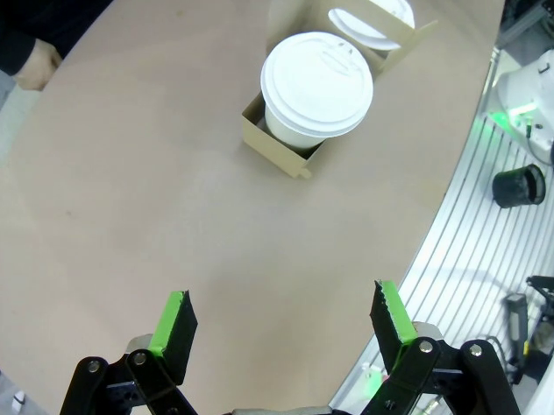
Which one's further back, the carrier seen at (x=279, y=153) or the point at (x=73, y=45)? -> the point at (x=73, y=45)
The point at (x=315, y=280) to the carrier seen at (x=279, y=153), how far? -> about 167 millimeters
depth of the point at (x=138, y=94) -> about 396 millimeters
Which is at a greater distance from the camera, the point at (x=522, y=96) or the point at (x=315, y=280)? -> the point at (x=522, y=96)
